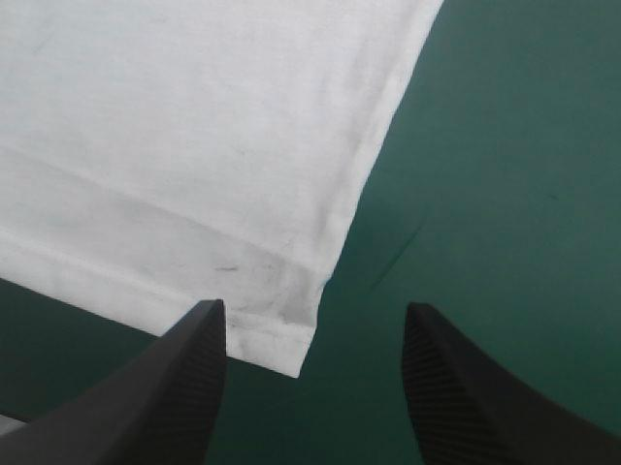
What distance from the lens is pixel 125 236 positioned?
212mm

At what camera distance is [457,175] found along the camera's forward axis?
21.4cm

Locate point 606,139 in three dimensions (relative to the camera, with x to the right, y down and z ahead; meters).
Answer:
(0.132, -0.031, 0.215)

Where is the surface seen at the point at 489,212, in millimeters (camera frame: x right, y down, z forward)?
(81, 1, 217)

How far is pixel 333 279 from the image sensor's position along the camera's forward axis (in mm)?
218

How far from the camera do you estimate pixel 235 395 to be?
0.22 metres

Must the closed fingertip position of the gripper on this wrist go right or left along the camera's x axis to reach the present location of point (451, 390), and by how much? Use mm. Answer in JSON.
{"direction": "right", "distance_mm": 24}

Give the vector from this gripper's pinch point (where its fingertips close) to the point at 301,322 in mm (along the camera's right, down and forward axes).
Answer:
(-5, 19, 96)

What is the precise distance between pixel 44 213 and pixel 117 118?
0.172ft

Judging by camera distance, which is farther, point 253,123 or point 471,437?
point 253,123

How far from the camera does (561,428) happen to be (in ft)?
0.23

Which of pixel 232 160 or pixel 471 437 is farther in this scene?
pixel 232 160

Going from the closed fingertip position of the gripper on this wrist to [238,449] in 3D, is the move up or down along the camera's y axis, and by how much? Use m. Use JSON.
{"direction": "down", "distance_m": 0.079}

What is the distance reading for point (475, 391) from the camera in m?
0.08

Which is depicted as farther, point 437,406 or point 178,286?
point 178,286

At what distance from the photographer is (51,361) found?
218mm

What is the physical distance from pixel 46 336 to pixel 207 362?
0.15m

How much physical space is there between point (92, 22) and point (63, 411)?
17.7cm

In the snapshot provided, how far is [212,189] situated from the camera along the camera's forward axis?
8.32 inches

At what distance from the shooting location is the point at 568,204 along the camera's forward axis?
0.712 ft

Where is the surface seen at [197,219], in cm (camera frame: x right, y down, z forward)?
(-5.0, 0.4, 21.2)

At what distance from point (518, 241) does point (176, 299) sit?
0.515ft

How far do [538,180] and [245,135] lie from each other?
132mm

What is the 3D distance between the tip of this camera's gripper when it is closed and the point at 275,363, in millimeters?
107

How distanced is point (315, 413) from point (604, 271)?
0.15 m
